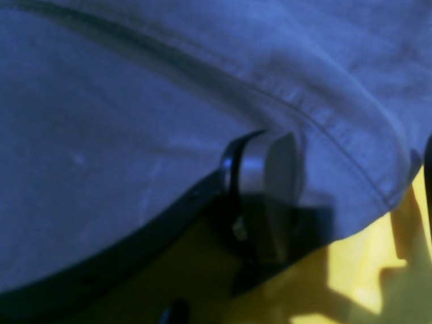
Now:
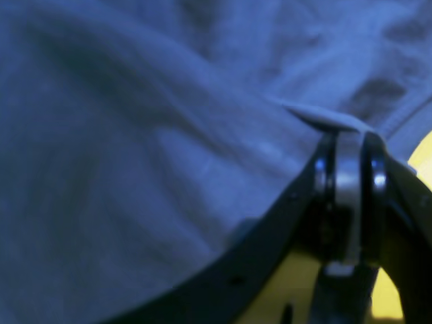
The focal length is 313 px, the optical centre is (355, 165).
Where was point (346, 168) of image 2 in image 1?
moved
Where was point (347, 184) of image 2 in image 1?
moved
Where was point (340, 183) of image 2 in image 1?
moved
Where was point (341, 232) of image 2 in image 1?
on the gripper
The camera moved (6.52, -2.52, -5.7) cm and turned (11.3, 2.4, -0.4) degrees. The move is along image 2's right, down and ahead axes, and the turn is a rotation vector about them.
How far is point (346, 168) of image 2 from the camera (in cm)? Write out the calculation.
Match in image 1: it moved, so can't triangulate
Depth ≈ 9.3 cm
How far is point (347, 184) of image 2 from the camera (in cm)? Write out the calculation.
Match in image 1: it moved, so can't triangulate
Depth ≈ 9.2 cm
